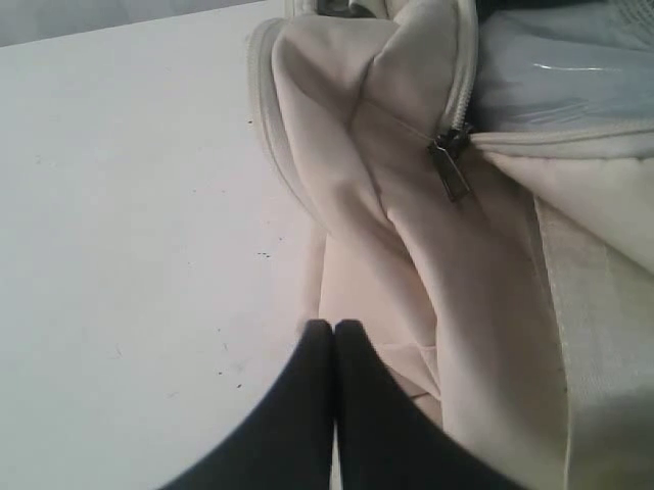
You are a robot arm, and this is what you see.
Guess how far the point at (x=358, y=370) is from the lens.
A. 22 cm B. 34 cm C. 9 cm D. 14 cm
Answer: C
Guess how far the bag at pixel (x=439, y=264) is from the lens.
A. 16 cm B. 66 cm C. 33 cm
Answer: A
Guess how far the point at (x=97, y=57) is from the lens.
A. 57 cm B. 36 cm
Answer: A
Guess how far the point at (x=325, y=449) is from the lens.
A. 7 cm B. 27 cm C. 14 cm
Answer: A
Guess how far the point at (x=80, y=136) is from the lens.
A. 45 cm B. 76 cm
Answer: A
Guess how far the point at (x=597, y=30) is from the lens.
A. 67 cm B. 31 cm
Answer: B
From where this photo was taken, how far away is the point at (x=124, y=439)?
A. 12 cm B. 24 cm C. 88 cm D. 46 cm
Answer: B
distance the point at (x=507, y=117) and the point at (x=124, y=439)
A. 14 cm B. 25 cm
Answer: B
